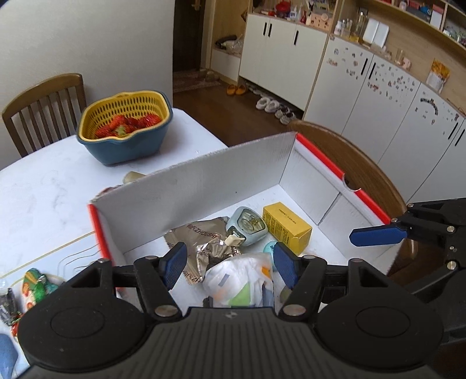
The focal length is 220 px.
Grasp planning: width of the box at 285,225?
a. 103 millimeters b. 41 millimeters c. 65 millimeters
b. 41 millimeters
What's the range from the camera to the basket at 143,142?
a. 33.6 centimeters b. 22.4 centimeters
a. 33.6 centimeters
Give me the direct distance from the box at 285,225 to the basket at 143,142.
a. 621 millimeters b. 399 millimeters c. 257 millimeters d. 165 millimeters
c. 257 millimeters
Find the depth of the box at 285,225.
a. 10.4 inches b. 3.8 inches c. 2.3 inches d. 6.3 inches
a. 10.4 inches
